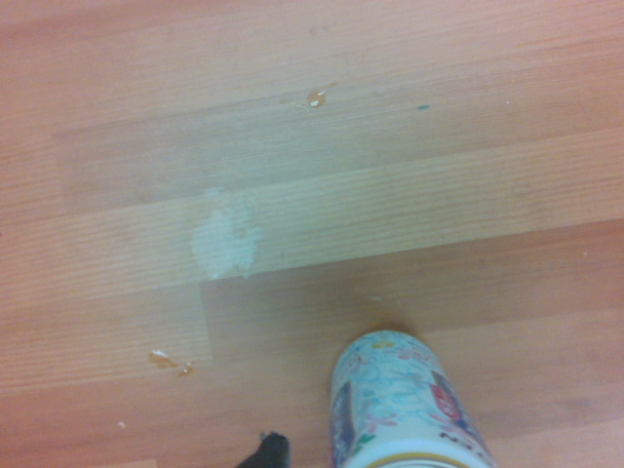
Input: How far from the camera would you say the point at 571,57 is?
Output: 11.6 in
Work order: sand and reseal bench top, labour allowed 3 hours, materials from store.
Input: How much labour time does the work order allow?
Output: The work order allows 3 hours of labour.
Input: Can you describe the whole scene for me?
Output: A wooden surface made of joined planks fills the view, with a pale worn patch and a few small chips or marks on it. A light-coloured can with a colourful pattern is partly in view at the bottom edge. A small dark shape, perhaps part of the gripper, shows beside it.
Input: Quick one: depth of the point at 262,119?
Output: 11.8 in
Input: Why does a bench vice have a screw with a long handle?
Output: The long handle gives leverage to turn the screw, so the jaws can clamp tightly with little effort.
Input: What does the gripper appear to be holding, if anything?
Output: Nothing that can be seen
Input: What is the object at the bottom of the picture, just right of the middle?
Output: A can with a colourful pattern
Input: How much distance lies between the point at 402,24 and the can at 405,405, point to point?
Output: 7.4 in
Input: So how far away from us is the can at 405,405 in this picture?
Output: 8.0 in
